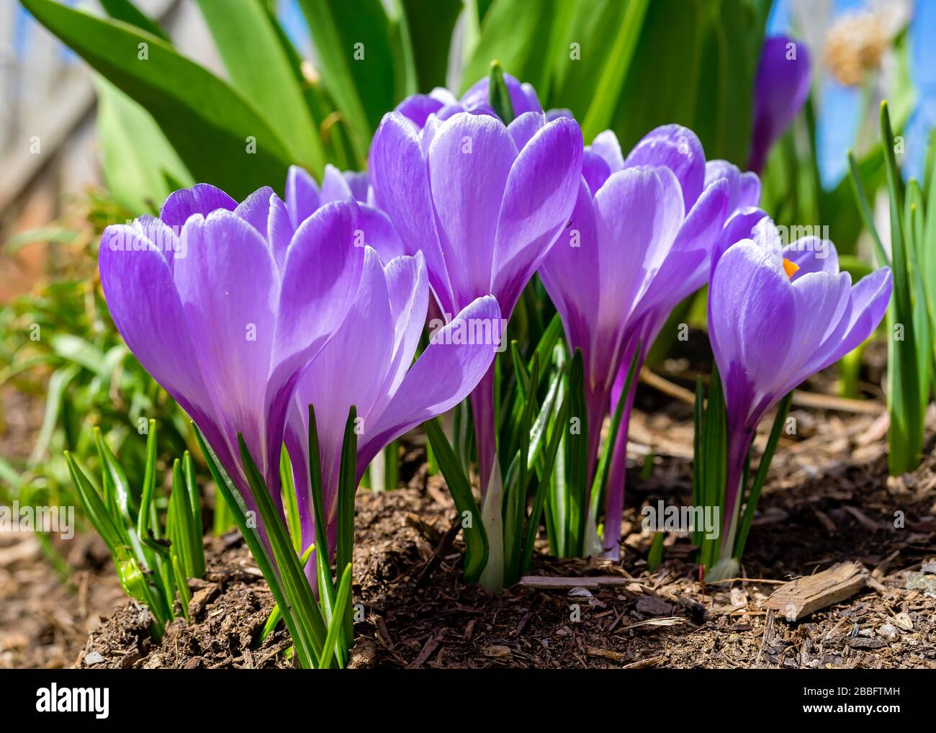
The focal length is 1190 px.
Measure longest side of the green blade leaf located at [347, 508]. Maybe 48 mm.
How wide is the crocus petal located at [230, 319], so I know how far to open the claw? I'd put it at 16 mm.
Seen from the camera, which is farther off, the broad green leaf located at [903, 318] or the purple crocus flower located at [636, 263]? That's the broad green leaf.
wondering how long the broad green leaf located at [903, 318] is It's 99 mm long.
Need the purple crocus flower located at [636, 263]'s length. I make the purple crocus flower located at [636, 263] about 97 mm.
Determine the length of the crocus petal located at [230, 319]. About 49 mm, I think.
